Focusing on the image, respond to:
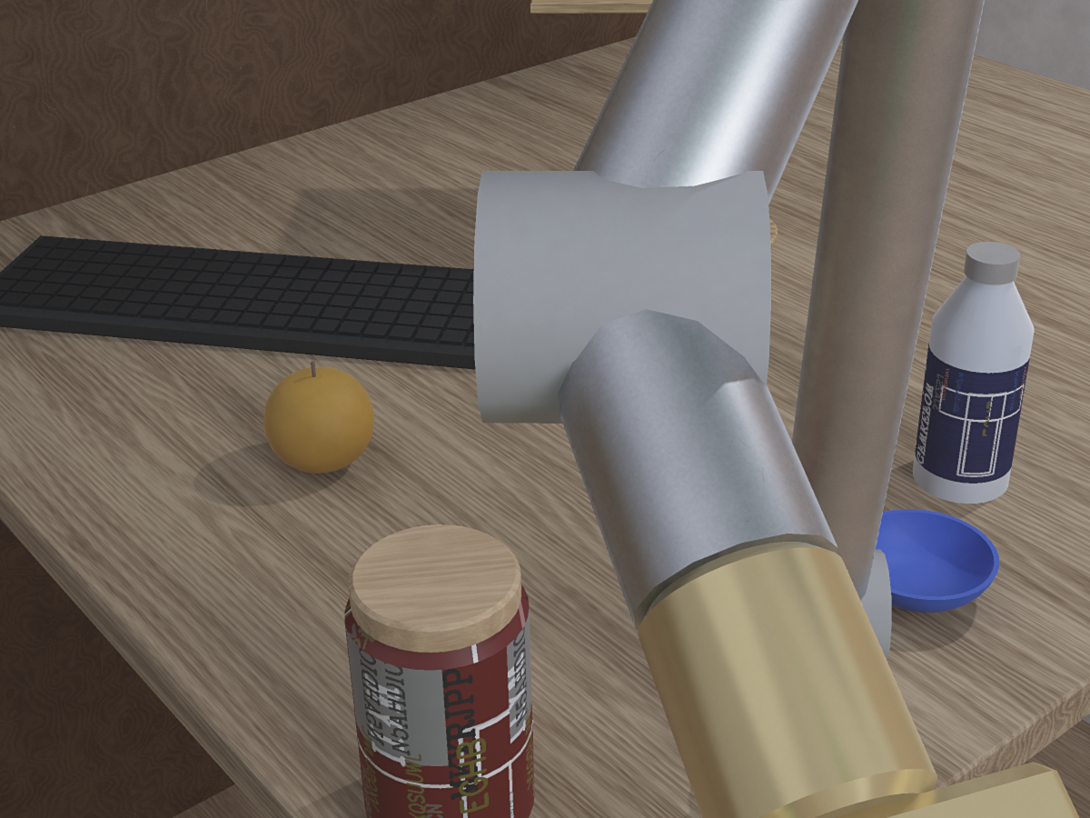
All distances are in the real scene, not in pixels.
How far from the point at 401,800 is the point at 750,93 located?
1.512ft

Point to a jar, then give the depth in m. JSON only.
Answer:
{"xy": [441, 676], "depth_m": 0.656}

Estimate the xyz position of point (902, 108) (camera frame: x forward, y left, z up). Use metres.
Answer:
(0.489, -0.112, 0.094)

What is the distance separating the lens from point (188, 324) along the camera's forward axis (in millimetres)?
1139

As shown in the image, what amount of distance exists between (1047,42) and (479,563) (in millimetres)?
1125

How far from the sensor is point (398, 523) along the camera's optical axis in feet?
3.111

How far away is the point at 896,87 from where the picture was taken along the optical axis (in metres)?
0.484

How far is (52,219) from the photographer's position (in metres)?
1.333

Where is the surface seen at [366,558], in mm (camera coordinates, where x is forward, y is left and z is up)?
(687, 79, -66)

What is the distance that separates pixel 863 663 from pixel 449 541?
437 mm

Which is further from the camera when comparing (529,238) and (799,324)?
(799,324)

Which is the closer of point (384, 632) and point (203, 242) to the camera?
point (384, 632)

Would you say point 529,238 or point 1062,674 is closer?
point 529,238

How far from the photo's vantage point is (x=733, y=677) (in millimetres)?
269

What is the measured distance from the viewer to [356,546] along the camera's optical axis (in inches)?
36.56

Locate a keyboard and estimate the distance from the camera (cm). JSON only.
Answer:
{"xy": [242, 300], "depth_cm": 116.3}

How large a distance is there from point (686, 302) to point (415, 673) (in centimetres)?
38.4

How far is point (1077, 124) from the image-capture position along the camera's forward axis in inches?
58.03

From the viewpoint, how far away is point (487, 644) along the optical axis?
66.1cm
